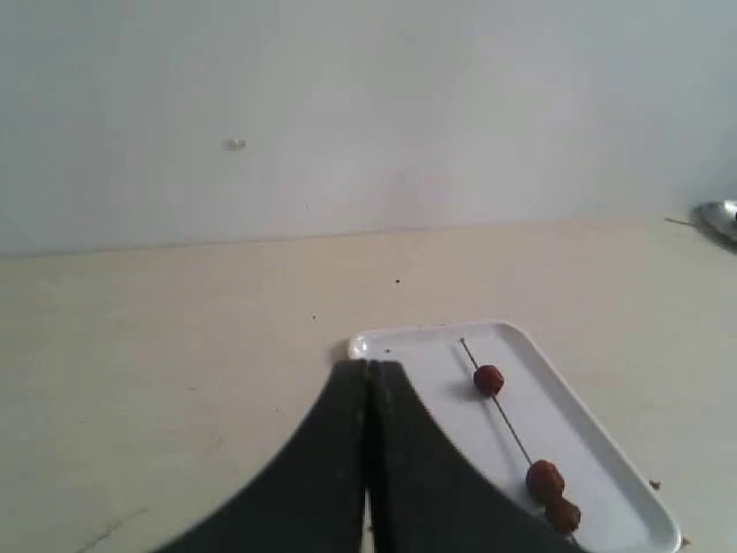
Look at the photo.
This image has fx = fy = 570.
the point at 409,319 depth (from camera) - 0.601 m
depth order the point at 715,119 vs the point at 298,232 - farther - The point at 715,119
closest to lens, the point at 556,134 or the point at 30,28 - The point at 30,28
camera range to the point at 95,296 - 0.565 m
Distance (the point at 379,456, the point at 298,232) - 0.630 m
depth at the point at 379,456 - 0.089 m
